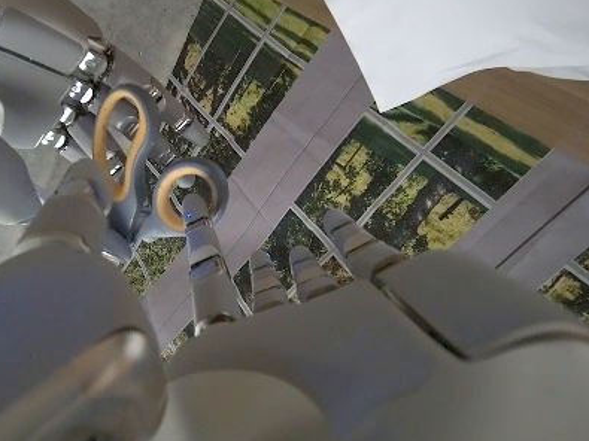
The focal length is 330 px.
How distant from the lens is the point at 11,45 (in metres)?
0.134

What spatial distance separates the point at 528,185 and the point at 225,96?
556mm

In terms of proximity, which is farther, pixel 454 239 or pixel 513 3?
pixel 454 239

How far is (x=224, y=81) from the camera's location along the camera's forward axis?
0.745m

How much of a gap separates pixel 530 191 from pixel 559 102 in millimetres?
152

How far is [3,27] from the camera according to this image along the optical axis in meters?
0.127

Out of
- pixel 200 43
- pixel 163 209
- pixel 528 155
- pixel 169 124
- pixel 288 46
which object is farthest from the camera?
pixel 200 43

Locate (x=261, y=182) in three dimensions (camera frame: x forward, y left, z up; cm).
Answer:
(68.9, 7.3, 7.2)

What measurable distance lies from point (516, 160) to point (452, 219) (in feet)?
0.345

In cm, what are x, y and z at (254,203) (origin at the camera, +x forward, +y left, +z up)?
(69.3, 8.9, 3.3)

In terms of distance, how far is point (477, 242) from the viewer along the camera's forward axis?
1.751 ft

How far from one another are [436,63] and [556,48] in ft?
0.246

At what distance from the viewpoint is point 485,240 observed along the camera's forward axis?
1.738 ft

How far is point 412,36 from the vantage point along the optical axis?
0.298 m

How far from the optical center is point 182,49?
804 mm

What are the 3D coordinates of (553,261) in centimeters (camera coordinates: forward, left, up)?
(50.1, -31.7, -4.8)

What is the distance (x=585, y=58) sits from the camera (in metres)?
0.286

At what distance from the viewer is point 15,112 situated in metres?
0.157

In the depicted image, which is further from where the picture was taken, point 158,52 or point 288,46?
point 158,52

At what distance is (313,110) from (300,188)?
0.450 feet

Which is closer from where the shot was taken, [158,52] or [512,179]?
[512,179]

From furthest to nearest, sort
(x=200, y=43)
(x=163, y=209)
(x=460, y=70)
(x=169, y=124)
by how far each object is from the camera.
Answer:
(x=200, y=43), (x=460, y=70), (x=169, y=124), (x=163, y=209)
